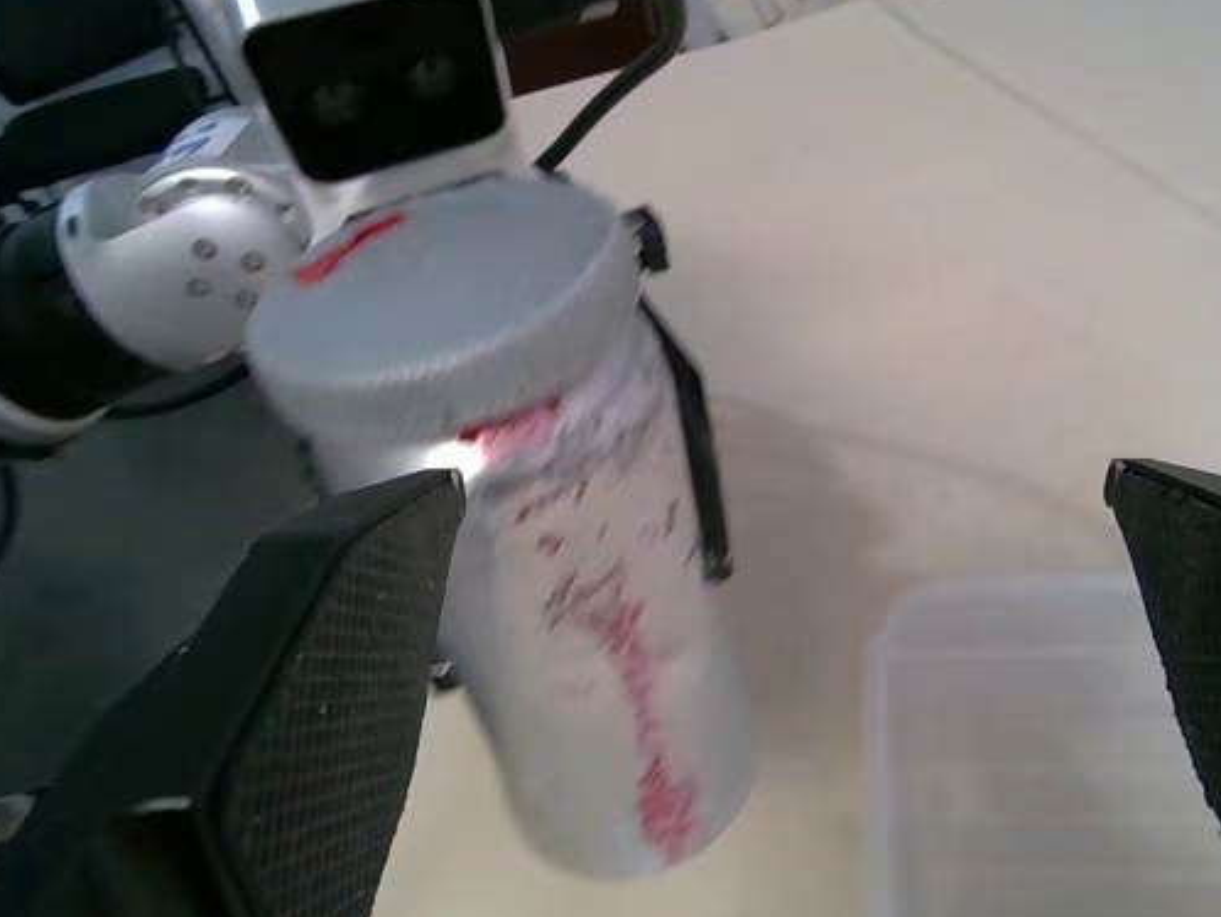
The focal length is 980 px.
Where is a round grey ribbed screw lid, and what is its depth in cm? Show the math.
Pixel: (351, 351)
Edge pixels: (258, 379), (632, 246)
Size in pixels = √((632 − 258)² + (379 − 246)²) = 397 px
True size ≈ 5.1 cm
Distance = focal length × true size ÷ size in pixels = 980 × 5.1 ÷ 397 = 12.6 cm
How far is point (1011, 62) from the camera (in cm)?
59.5
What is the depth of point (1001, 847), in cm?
22.8
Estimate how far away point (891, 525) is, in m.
0.32
